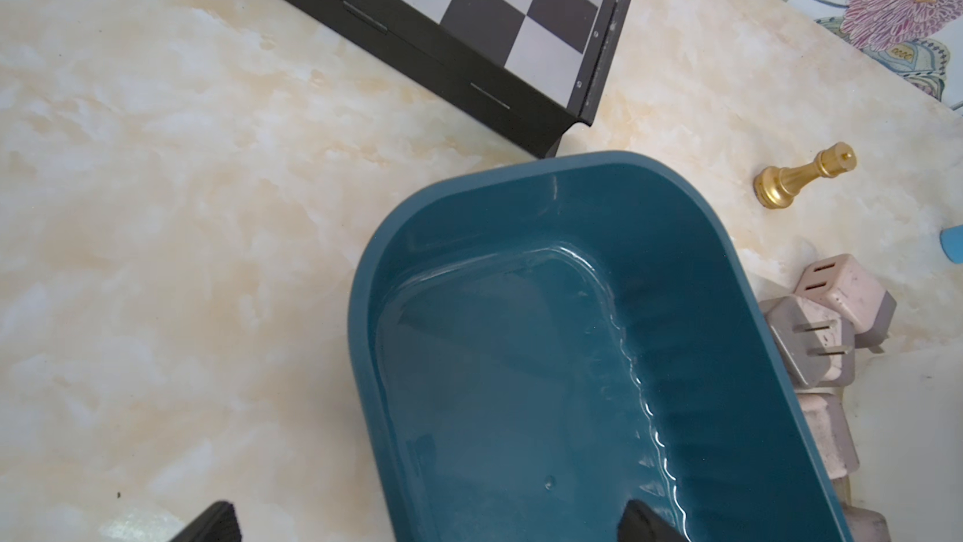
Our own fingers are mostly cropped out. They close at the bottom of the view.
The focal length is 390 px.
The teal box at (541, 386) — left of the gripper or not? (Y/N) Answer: N.
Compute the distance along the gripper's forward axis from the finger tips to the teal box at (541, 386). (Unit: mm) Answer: 93
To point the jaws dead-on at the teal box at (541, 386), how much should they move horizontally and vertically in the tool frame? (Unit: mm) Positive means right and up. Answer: (55, -33)
